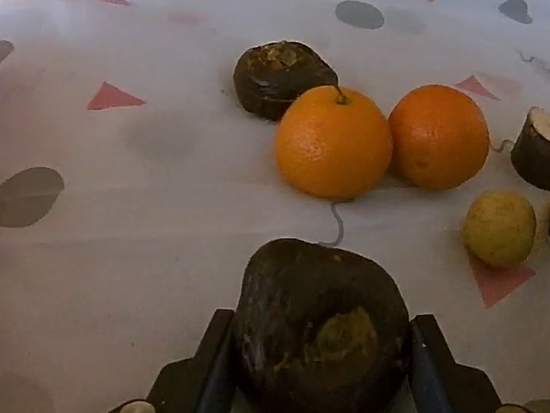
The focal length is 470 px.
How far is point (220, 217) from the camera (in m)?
0.15
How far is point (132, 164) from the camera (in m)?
0.16
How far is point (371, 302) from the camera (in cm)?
10.5
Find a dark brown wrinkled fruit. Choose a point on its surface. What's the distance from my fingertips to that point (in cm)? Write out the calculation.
Where the fingertips would meet: pixel (321, 322), depth ≈ 13.1 cm
Dark brown wrinkled fruit: pixel (319, 322), depth ≈ 10.0 cm
Ahead = object depth - fingertip depth = 10.0 - 13.1 = -3.1 cm
Right of the fingertips ≈ 0.0 cm
Down from the fingertips ≈ -0.8 cm
Total distance = √(ahead² + right² + down²) = √((-3.1)² + 0.0² + (-0.8)²) = 3.2 cm
